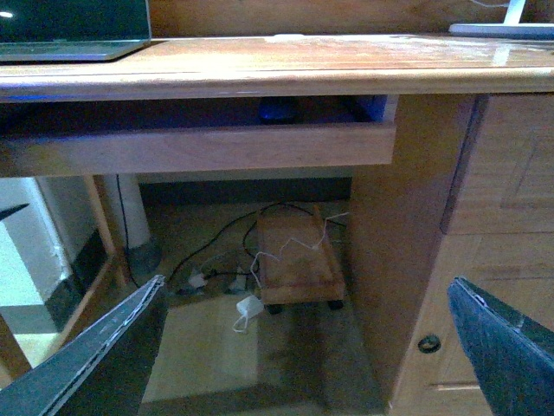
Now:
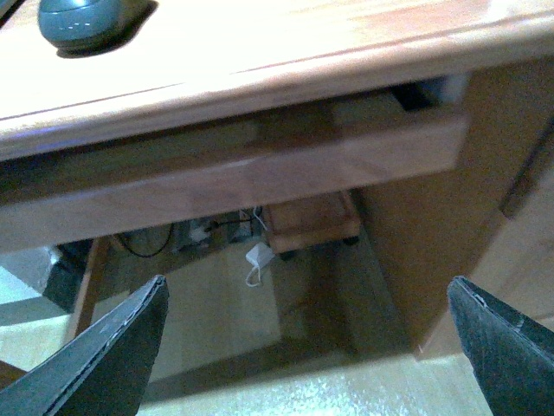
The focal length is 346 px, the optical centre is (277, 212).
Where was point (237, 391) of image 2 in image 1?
out of view
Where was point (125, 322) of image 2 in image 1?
on the gripper
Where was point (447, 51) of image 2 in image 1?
[379, 79]
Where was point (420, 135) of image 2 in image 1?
[367, 133]
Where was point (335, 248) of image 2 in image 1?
[320, 310]
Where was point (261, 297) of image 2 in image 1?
[244, 344]
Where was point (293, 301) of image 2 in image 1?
[273, 351]
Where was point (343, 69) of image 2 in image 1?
[318, 78]
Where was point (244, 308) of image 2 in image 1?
[226, 351]
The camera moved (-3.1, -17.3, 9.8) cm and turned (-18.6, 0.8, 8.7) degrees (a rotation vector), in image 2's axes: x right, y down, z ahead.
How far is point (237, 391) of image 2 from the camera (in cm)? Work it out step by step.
Same point in image 1: out of view, so can't triangulate
Depth ~ 79.0 cm
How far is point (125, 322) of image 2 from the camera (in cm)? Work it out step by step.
Same point in image 1: it moves with the camera, so can't triangulate
Depth ~ 7.8 cm
